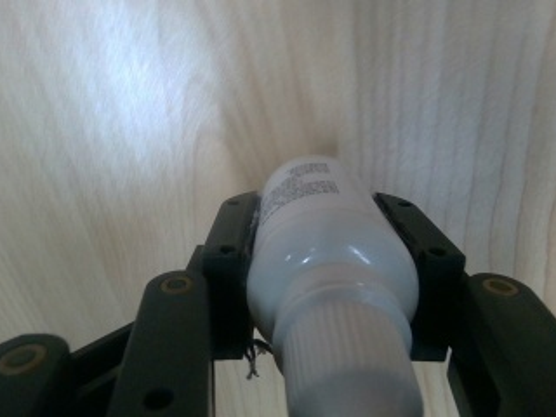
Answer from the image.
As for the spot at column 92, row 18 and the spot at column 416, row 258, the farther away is the spot at column 92, row 18.
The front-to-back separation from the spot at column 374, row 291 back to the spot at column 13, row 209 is 5.7 cm.
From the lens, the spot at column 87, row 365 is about 6.5 cm away.
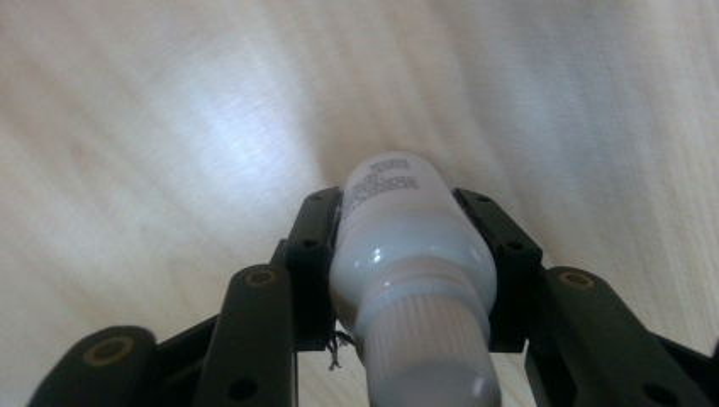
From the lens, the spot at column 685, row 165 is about 12.0 cm away.
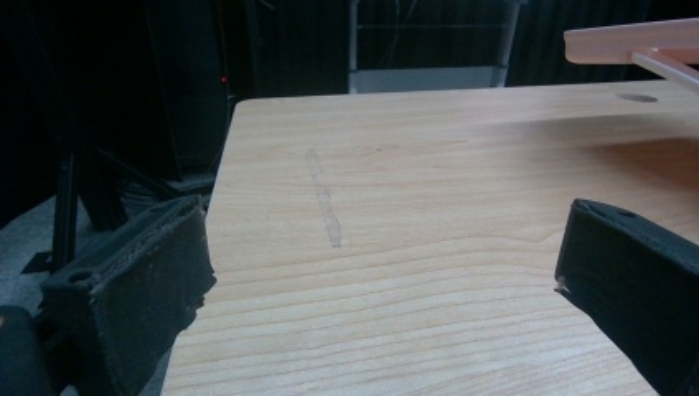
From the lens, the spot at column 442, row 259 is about 23.8 cm away.
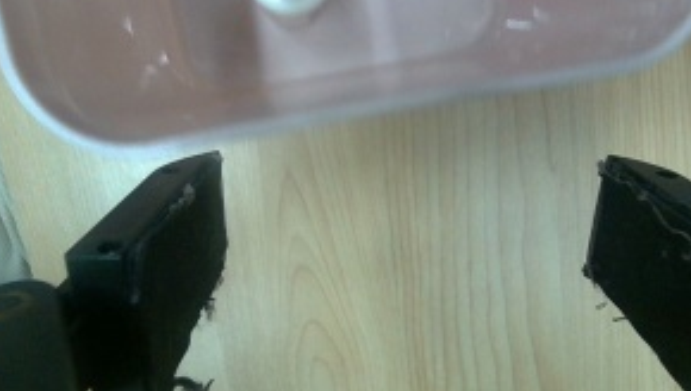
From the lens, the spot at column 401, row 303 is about 26.6 cm away.
